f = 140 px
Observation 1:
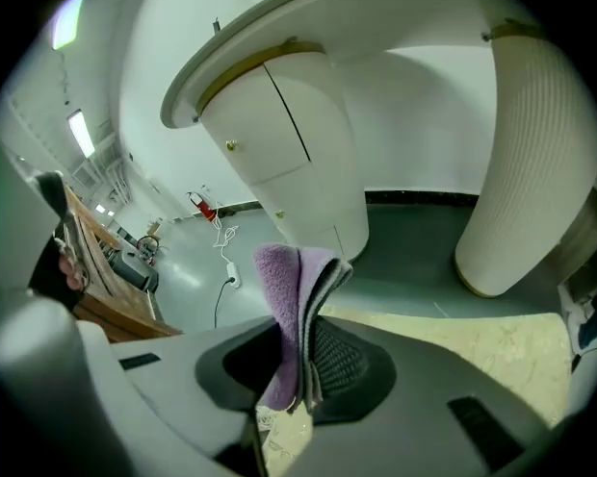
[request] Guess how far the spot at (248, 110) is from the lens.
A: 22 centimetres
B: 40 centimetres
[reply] A
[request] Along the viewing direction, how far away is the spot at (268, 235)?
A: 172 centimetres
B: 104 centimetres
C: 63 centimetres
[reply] B
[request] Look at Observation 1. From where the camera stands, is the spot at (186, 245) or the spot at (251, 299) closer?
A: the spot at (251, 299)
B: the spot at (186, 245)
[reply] A
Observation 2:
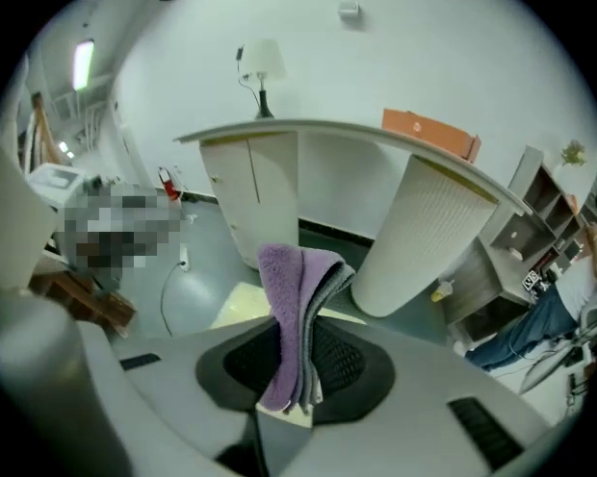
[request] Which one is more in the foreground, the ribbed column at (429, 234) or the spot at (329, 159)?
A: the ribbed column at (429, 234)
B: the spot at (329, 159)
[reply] A
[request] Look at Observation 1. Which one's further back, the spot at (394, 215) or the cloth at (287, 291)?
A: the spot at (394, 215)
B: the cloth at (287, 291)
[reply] A
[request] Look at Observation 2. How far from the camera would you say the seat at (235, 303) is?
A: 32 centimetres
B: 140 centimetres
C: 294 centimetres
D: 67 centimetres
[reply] A
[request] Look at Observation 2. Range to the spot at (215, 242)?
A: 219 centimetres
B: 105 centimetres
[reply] B
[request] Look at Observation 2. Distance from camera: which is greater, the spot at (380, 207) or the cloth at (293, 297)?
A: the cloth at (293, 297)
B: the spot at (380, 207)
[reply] B
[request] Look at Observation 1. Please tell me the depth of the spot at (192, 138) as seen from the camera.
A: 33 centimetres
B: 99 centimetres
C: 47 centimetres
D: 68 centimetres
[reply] B
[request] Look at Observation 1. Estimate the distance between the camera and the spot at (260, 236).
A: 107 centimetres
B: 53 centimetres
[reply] A
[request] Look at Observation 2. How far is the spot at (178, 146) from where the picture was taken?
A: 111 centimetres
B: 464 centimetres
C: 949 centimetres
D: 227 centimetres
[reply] A
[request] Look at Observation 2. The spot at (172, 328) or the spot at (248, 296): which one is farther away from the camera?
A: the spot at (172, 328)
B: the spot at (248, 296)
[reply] A
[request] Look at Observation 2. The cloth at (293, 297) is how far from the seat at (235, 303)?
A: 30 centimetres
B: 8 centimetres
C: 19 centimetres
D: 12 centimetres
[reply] A
